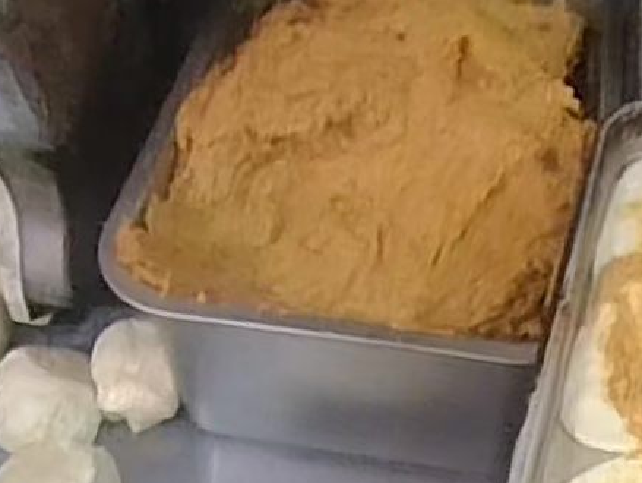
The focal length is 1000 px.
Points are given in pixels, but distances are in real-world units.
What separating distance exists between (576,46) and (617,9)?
0.04 meters

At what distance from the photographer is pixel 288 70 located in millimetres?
592

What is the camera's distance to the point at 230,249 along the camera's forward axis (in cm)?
57.4

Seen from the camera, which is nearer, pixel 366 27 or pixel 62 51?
pixel 62 51

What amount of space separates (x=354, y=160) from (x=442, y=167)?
0.173ft

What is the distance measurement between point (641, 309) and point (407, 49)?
9.09 inches

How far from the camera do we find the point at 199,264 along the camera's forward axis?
22.34 inches

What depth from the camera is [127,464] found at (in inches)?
24.65

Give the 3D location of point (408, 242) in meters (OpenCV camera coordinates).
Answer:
(0.049, 0.000, 0.559)

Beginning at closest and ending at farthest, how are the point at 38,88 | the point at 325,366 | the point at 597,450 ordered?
the point at 597,450, the point at 38,88, the point at 325,366

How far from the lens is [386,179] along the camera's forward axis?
1.902ft

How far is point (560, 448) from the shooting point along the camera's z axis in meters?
0.40

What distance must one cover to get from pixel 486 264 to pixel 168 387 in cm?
21.0

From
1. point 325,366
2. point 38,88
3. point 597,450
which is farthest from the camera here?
point 325,366

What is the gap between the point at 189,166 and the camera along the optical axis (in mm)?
586

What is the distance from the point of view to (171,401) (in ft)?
2.02

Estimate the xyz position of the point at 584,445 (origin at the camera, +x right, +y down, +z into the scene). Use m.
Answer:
(0.107, 0.083, 0.396)

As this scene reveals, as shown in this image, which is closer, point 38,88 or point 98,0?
point 38,88

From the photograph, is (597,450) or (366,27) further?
(366,27)

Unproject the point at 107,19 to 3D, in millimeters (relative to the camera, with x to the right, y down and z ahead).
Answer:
(-122, -127, 599)

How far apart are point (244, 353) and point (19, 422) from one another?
141 mm

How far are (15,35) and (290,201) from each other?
0.17 meters

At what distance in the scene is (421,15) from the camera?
23.78 inches
